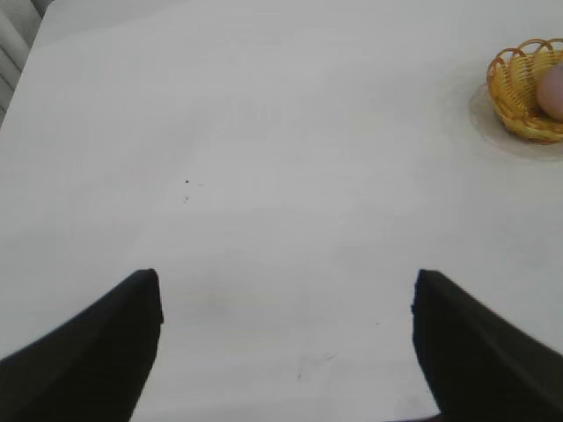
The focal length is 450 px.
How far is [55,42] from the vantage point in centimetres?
55.3

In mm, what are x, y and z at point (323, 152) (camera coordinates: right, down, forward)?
(35, -45, 440)

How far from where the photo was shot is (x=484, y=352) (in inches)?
3.36

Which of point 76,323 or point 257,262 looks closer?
point 76,323

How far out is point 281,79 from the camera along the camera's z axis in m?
0.501

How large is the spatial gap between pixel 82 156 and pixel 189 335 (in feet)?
0.714

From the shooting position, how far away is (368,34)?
54.2 centimetres

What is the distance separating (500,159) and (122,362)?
16.14 inches

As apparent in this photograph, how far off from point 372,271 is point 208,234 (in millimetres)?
142

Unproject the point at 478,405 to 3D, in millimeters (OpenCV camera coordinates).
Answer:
(37, 40, 88)

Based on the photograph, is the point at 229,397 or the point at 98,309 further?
the point at 229,397

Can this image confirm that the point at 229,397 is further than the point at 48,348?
Yes

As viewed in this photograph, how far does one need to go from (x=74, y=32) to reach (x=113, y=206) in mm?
279

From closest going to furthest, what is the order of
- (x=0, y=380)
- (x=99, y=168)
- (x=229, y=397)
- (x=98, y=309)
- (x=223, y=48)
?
1. (x=0, y=380)
2. (x=98, y=309)
3. (x=229, y=397)
4. (x=99, y=168)
5. (x=223, y=48)

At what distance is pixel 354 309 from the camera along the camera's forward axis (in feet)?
1.147

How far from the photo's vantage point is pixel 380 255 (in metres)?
0.375

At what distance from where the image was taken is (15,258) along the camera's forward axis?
384mm

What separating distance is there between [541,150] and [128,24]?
0.489 metres

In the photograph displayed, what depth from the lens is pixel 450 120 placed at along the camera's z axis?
18.05 inches

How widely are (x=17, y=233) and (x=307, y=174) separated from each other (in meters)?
0.261

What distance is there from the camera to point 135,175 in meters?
0.431

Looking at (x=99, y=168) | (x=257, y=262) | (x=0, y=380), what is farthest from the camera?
(x=99, y=168)

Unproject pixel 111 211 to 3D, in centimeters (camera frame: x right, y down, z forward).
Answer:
(-15.7, 1.1, 40.8)
